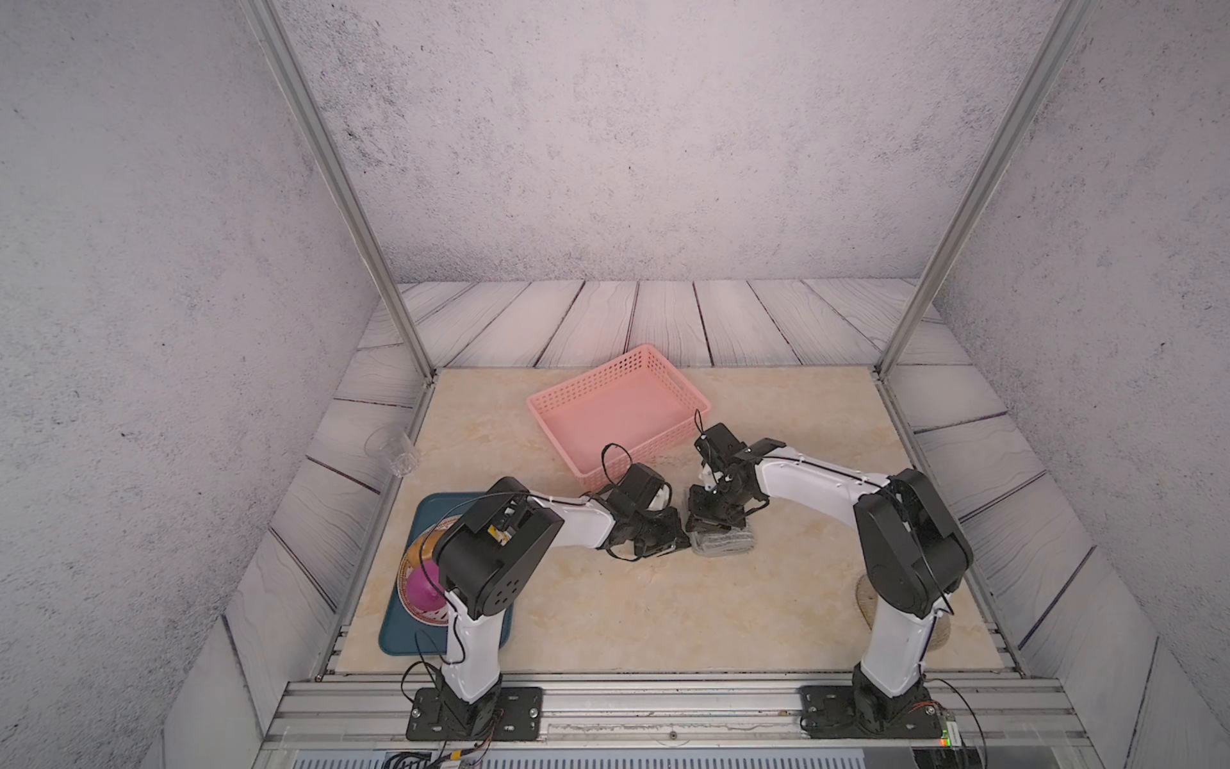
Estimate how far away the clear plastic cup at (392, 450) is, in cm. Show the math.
Edge pixels: (372, 430), (413, 471)
Real size ≈ 11.9 cm
Apparent size = √((413 - 372)² + (471 - 430)²) = 58 px
Focal length ≈ 480 px
Depth = focal length · real size / apparent size = 480 · 11.9 / 58 = 98.5 cm
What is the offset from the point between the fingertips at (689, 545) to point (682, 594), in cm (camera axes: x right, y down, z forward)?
-1.9, 7.2, -5.2
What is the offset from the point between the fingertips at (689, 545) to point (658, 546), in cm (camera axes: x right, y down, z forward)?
-6.4, -2.0, -7.6
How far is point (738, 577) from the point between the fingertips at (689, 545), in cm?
10.5
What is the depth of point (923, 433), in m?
1.122
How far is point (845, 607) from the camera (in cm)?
85.3
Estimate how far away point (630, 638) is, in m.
0.822
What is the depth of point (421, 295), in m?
1.111
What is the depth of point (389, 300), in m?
1.077
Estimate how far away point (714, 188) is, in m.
0.924
